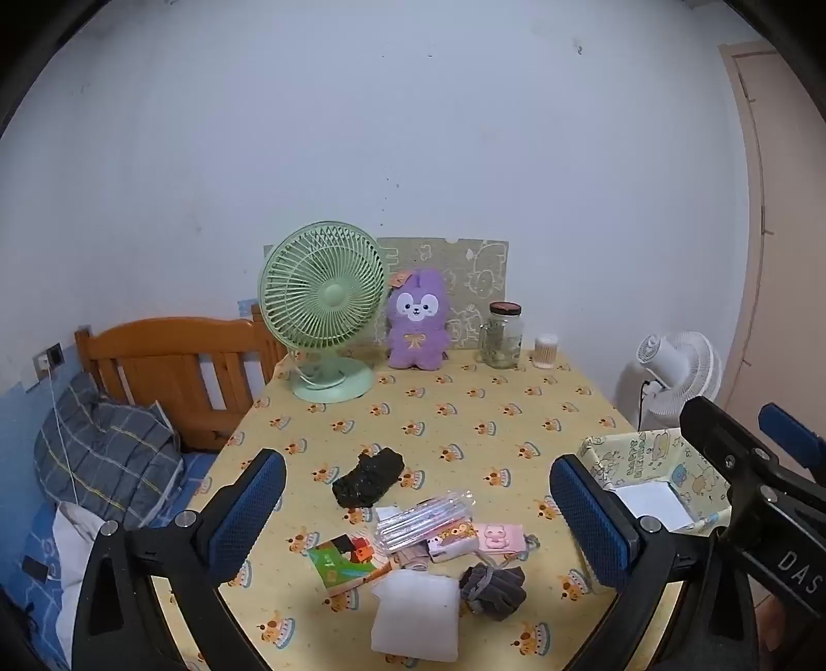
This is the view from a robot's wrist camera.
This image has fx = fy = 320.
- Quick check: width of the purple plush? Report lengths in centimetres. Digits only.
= 12.5
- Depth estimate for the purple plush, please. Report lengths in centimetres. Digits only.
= 67.5
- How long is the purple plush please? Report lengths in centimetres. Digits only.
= 22.2
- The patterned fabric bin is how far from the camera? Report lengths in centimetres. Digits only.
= 31.5
